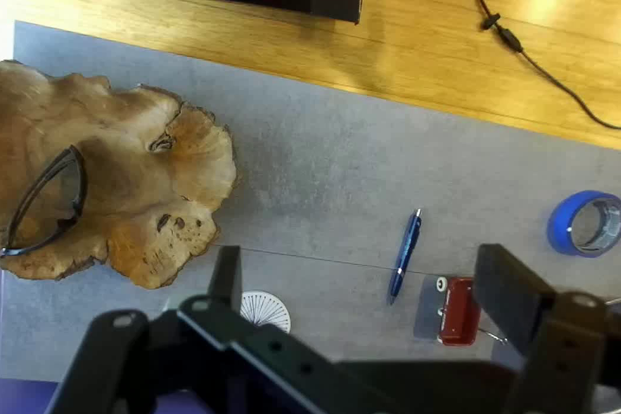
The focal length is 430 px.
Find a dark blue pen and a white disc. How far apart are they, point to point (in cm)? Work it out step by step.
Dark blue pen: pixel (412, 227), depth ≈ 59.0 cm
White disc: pixel (263, 308), depth ≈ 58.4 cm
Gap in the image plane ≈ 23.1 cm
Depth gap = 59.0 - 58.4 = 0.6 cm
Total distance = √(gap in the image plane² + depth gap²) = √(23.1² + 0.6²) = 23.1 cm
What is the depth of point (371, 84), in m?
1.345
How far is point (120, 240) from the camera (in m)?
0.512
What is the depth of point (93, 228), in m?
0.513
